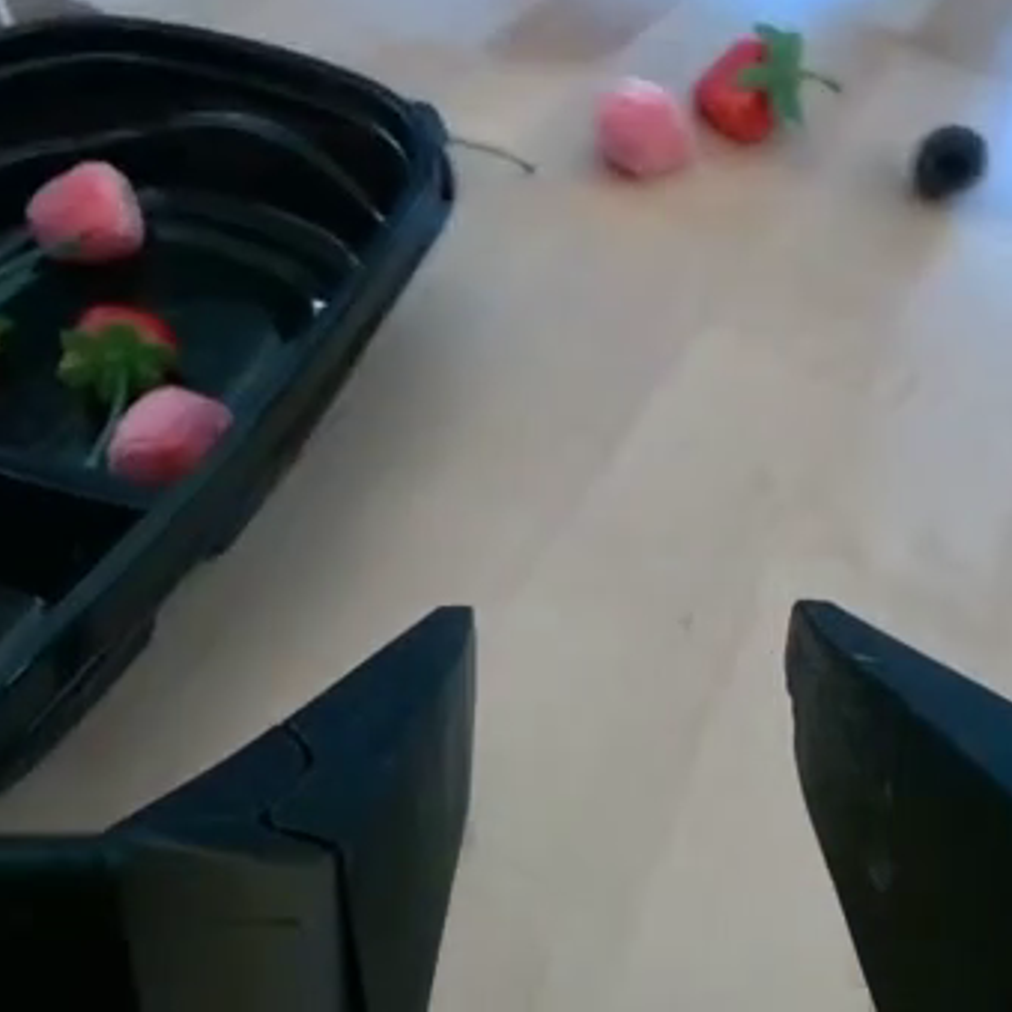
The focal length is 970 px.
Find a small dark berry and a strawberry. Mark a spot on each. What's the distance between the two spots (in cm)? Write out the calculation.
Small dark berry: at (950, 156), depth: about 31.7 cm
Strawberry: at (753, 82), depth: about 32.9 cm
Difference in the image plane: about 6.9 cm
Depth difference = 32.9 - 31.7 = 1.2 cm
Distance = sqrt(difference in the image plane^2 + depth difference^2) = sqrt(6.9^2 + 1.2^2) = 7.0 cm
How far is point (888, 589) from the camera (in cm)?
22.6
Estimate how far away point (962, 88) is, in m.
0.387
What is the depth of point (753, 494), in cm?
24.3
